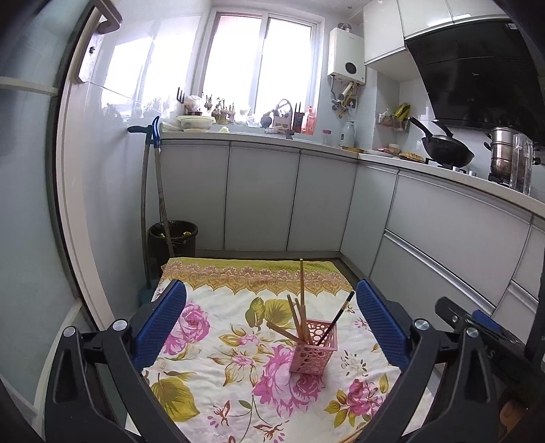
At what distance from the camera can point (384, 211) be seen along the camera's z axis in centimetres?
100.1

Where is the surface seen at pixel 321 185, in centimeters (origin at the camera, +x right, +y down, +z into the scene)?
(29.6, -22.9, 124.7)

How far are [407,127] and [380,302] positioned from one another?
180.5 centimetres

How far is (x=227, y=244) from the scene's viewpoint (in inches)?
49.57

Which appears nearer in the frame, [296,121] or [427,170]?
[427,170]

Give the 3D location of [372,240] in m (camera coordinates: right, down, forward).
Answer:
(0.567, 0.100, 1.102)

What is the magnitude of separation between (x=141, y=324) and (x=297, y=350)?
325 millimetres

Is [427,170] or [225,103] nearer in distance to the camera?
[427,170]

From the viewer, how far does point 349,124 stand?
1574 millimetres

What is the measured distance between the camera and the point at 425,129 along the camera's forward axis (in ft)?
2.37

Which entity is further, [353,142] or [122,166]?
[353,142]

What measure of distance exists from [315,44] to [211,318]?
2255 mm

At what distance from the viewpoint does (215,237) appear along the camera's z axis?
1.23 metres

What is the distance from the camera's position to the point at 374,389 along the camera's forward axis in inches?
11.22

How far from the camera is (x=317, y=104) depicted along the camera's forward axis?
5.153 ft

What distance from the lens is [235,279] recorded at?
61.5 cm

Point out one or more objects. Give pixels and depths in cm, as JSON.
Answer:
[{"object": "perforated pink plastic holder", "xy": [313, 347], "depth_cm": 30.6}]

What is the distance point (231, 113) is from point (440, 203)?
1572mm
